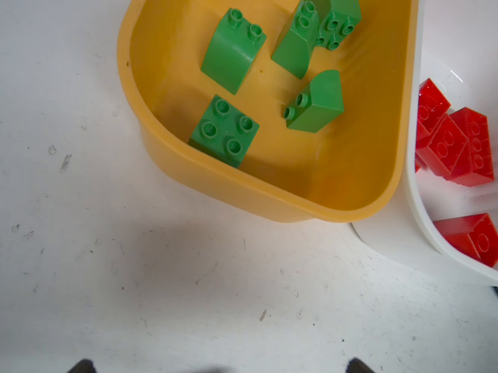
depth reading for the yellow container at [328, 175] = 19.9 centimeters
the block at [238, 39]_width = 3.2 centimeters
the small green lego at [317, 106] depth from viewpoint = 18.2 centimeters
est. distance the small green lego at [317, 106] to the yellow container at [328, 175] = 4.9 centimeters
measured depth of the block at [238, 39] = 17.6 centimeters
